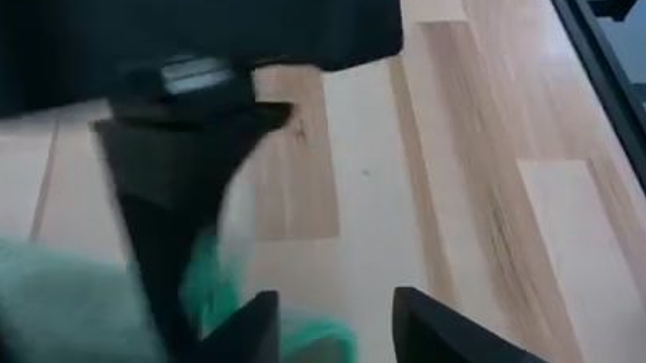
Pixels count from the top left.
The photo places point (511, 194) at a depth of 251 millimetres.
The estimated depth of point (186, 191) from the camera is 135 millimetres.
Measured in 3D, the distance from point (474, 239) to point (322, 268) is 69 millimetres.
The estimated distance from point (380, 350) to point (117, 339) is 102 millimetres.
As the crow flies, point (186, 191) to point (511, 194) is 169 millimetres.
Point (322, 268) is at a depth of 220 millimetres.
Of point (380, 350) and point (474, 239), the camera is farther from point (474, 239).
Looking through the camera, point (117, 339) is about 193 millimetres away.
